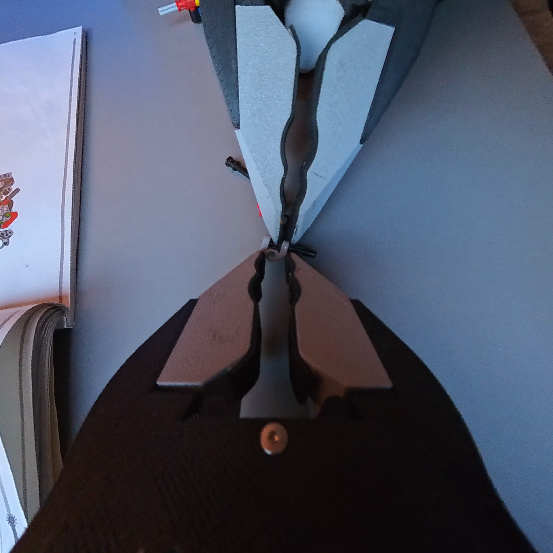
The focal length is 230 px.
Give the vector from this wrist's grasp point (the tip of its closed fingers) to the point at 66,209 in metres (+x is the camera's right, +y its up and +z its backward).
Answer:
(-0.152, 0.034, -0.016)

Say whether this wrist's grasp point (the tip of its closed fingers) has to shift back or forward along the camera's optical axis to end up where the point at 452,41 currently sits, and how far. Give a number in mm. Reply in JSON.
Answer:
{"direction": "forward", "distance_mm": 35}

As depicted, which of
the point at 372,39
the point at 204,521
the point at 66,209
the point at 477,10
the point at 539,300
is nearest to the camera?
the point at 204,521

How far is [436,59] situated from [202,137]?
0.643 ft

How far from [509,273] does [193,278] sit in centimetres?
20.1

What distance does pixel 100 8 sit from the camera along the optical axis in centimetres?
22.2

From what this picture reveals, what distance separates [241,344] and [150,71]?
0.254m

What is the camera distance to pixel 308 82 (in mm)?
182

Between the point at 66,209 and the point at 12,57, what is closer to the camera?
the point at 66,209

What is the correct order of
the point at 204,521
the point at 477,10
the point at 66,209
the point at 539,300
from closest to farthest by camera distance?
the point at 204,521
the point at 539,300
the point at 66,209
the point at 477,10

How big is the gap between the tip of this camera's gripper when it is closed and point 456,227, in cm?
12.0

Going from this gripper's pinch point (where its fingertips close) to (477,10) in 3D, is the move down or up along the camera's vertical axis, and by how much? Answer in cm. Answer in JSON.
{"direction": "up", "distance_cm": 20.6}

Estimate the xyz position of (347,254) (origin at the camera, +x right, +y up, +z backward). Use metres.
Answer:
(0.047, 0.015, -0.154)

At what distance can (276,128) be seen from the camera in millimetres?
108

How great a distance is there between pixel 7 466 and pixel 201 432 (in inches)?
5.15

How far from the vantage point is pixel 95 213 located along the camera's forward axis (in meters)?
0.172

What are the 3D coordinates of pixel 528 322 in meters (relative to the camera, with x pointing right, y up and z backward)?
(0.149, -0.027, -0.137)

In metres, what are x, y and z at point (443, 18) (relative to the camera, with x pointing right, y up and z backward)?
(0.140, 0.215, -0.193)

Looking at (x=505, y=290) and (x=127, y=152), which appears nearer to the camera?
(x=505, y=290)

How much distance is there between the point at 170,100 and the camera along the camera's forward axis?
19.2 centimetres

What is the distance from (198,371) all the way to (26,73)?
12.48 inches

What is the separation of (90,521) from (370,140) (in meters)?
0.219

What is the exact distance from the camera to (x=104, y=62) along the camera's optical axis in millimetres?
206

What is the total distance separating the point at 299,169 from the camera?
171mm

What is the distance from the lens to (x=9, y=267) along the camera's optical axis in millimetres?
161

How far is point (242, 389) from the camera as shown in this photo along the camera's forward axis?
0.075m
